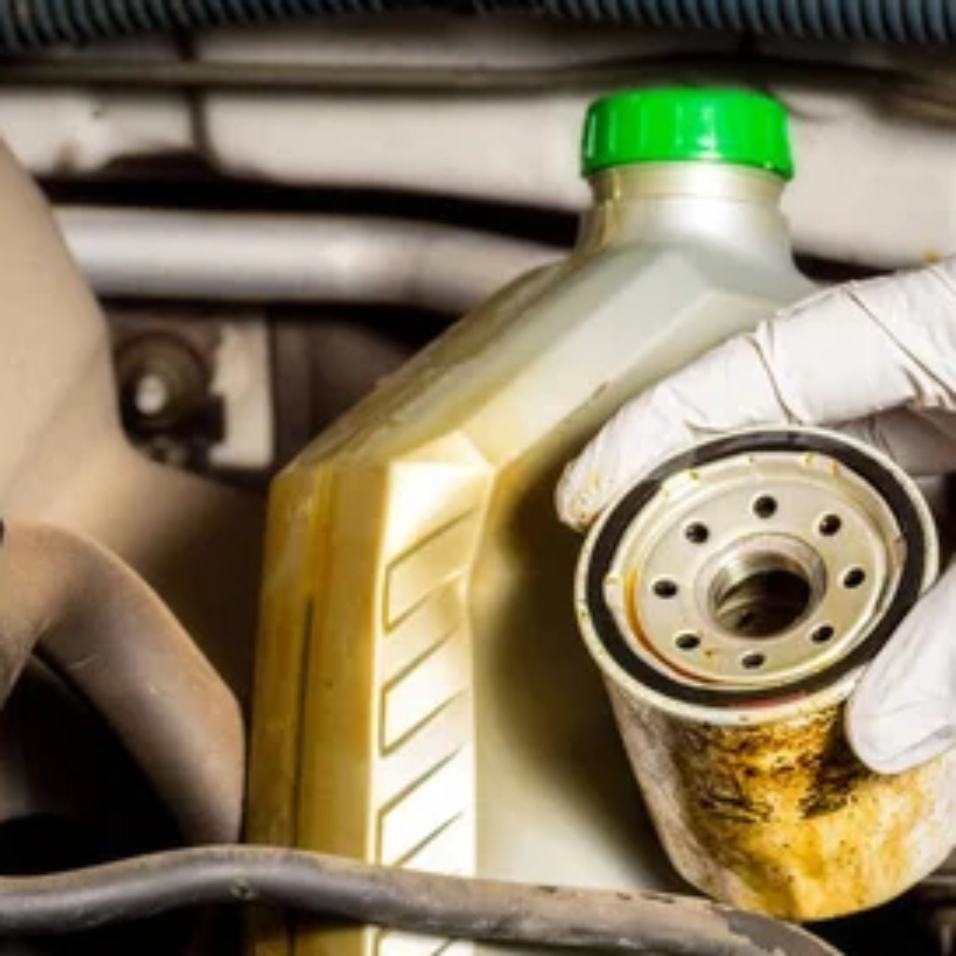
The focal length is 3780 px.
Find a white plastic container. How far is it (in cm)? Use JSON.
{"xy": [495, 702], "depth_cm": 86.0}
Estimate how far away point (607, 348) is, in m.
0.881
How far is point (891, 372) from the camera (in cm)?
88.2
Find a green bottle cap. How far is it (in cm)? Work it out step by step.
Location: (688, 127)
Endpoints: (586, 127), (786, 131)
Apparent span = √((786 - 586)² + (131 - 127)²) = 200 px
Real span ≈ 4.7 cm
Depth = focal length · real span / apparent span = 3780 · 4.7 / 200 = 88.8 cm
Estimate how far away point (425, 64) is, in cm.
104.9
